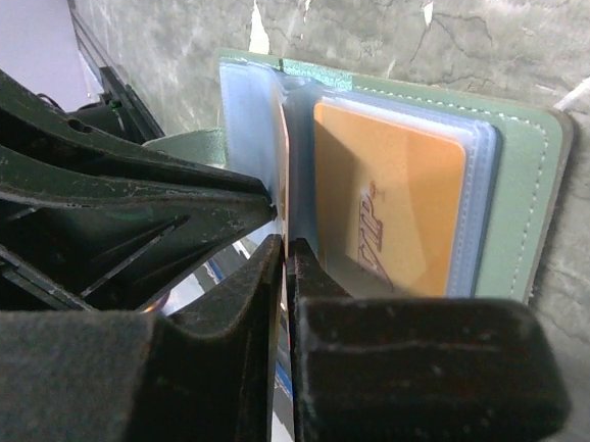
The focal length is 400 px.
Counting pixel columns from the left edge, does the orange credit card at (389, 179) come before the middle column?

No.

Mirror this picture across its vertical midline: is the orange credit card at (389, 179) now right or left of centre?

Left.

Would tapping the green cover at (536, 135) from the right move it closer to the middle of the image?

Yes.

